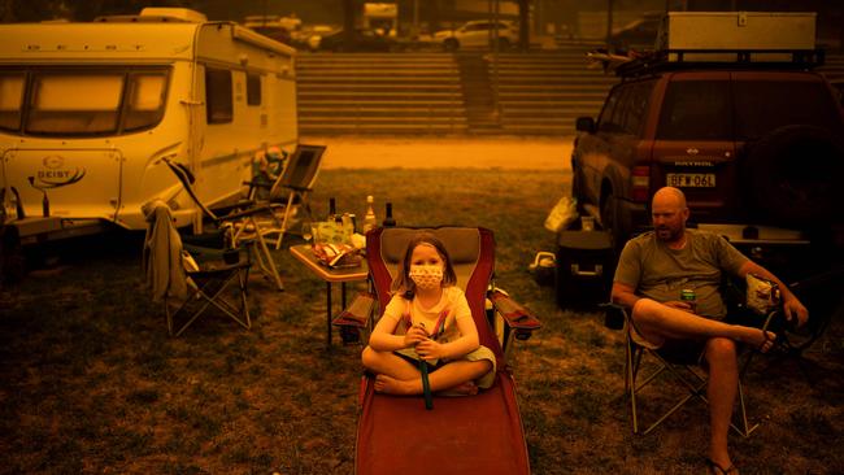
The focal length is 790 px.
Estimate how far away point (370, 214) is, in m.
5.898
